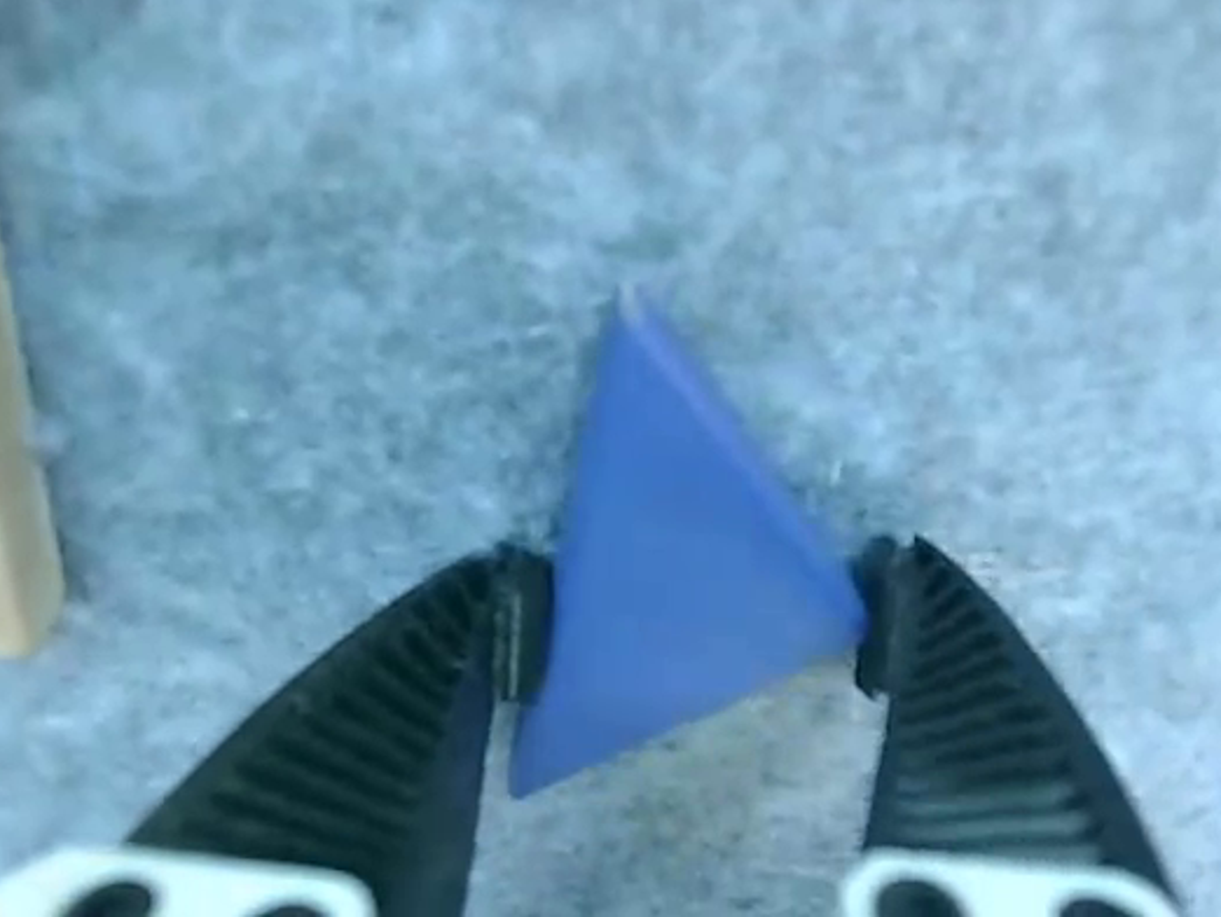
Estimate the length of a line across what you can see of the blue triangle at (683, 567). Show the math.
Physical size ≈ 3.2 cm
Edge pixels: (559, 541), (861, 605)
Apparent size = √((861 − 559)² + (605 − 541)²) = 309 px
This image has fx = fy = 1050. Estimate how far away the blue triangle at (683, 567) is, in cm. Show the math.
Depth = focal length × physical size ÷ apparent size = 1050 × 3.2 ÷ 309 = 10.9 cm
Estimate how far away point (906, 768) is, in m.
0.088
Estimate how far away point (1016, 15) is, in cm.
8.7
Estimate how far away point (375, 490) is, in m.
0.108
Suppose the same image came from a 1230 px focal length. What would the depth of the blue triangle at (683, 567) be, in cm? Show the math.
Depth = focal length × physical size ÷ apparent size = 1230 × 3.2 ÷ 309 = 12.7 cm
